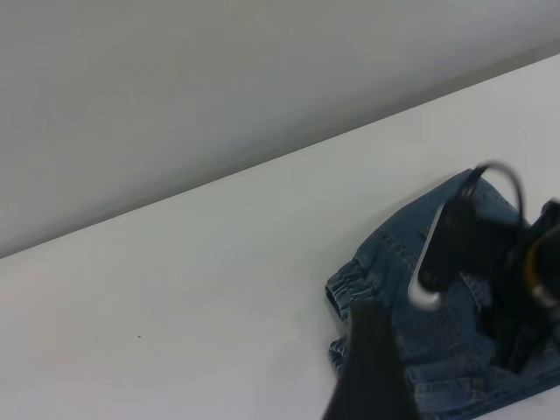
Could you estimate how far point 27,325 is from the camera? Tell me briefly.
59.5cm, roughly.
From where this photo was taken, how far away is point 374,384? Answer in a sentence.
The depth is 9.0cm.
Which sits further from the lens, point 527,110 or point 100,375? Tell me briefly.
point 527,110
